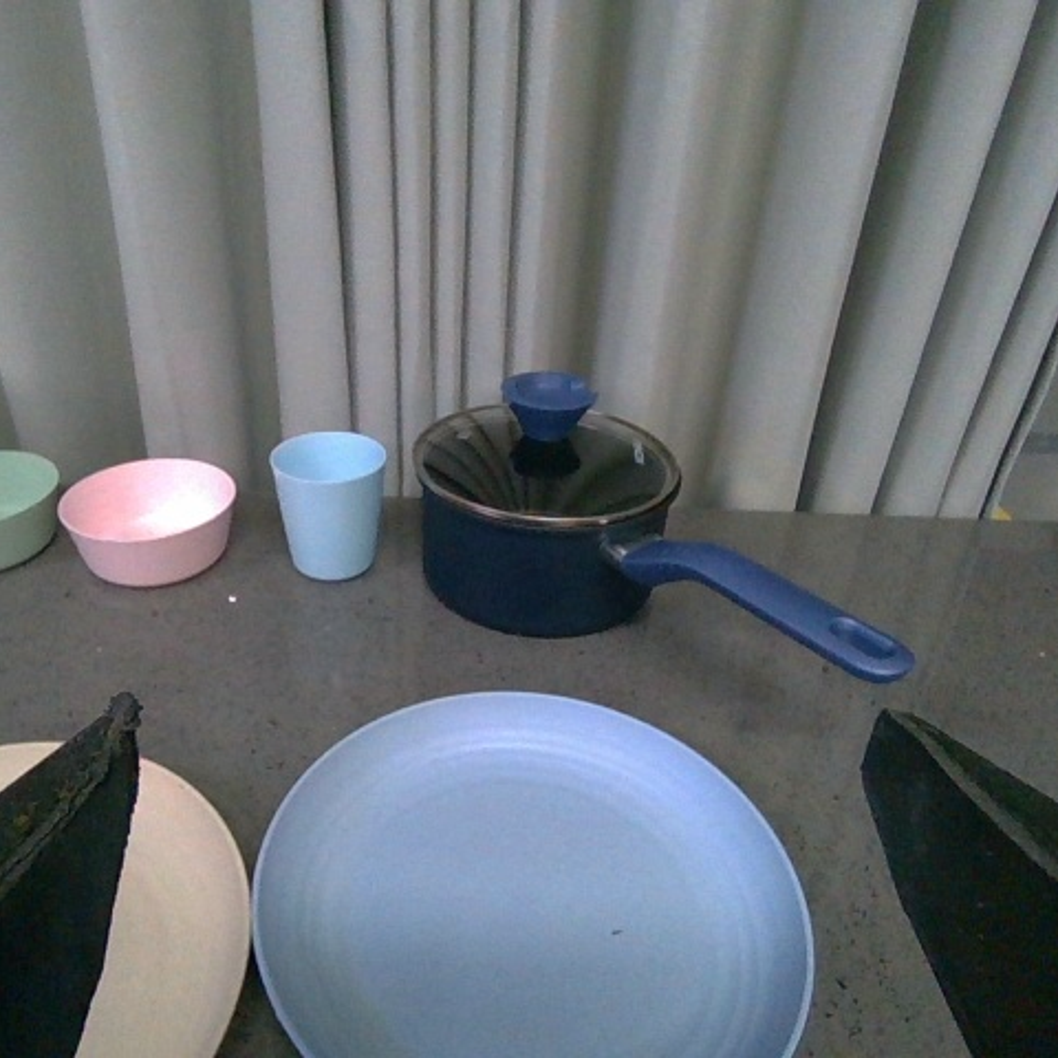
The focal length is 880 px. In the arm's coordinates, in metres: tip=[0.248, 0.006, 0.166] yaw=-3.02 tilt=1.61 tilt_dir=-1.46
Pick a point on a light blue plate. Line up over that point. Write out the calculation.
Light blue plate: pixel (505, 871)
Going straight down, the gripper lands: below the image
Error right in the image ≈ 0.023 m
Error up in the image ≈ 0.197 m
Image right, in the arm's axes = (cos(yaw), sin(yaw)) = (cos(-3.02), sin(-3.02)) = (-0.993, -0.121)
Image up, in the arm's axes = (-sin(yaw), cos(yaw)) = (0.121, -0.993)
Move = error right * image right + error up * image up = 0.023 * (-0.993, -0.121) + 0.197 * (0.121, -0.993) = (0.001, -0.198) m
Target = tip + move = (0.248, 0.006) + (0.001, -0.198) = (0.249, -0.192) m
Distance to move = sqrt(0.001^2 + (-0.198)^2) = 0.198 m
Lined up before the move (within 0.02 m)? 0.198 >= 0.02, so no
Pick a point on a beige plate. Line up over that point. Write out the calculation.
Beige plate: pixel (179, 942)
Going straight down, the gripper lands: below the image
Error right in the image ≈ -0.109 m
Error up in the image ≈ 0.150 m
Image right, in the arm's axes = (cos(yaw), sin(yaw)) = (cos(-3.02), sin(-3.02)) = (-0.993, -0.121)
Image up, in the arm's axes = (-sin(yaw), cos(yaw)) = (0.121, -0.993)
Move = error right * image right + error up * image up = -0.109 * (-0.993, -0.121) + 0.150 * (0.121, -0.993) = (0.126, -0.136) m
Target = tip + move = (0.248, 0.006) + (0.126, -0.136) = (0.374, -0.130) m
Distance to move = sqrt(0.126^2 + (-0.136)^2) = 0.185 m
Lined up before the move (within 0.02 m)? 0.185 >= 0.02, so no
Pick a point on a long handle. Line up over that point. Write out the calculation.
Long handle: pixel (653, 563)
Going straight down, the gripper lands: below the image
Error right in the image ≈ 0.113 m
Error up in the image ≈ 0.334 m
Image right, in the arm's axes = (cos(yaw), sin(yaw)) = (cos(-3.02), sin(-3.02)) = (-0.993, -0.121)
Image up, in the arm's axes = (-sin(yaw), cos(yaw)) = (0.121, -0.993)
Move = error right * image right + error up * image up = 0.113 * (-0.993, -0.121) + 0.334 * (0.121, -0.993) = (-0.072, -0.345) m
Target = tip + move = (0.248, 0.006) + (-0.072, -0.345) = (0.176, -0.339) m
Distance to move = sqrt((-0.072)^2 + (-0.345)^2) = 0.352 m
Lined up before the move (within 0.02 m)? 0.352 >= 0.02, so no
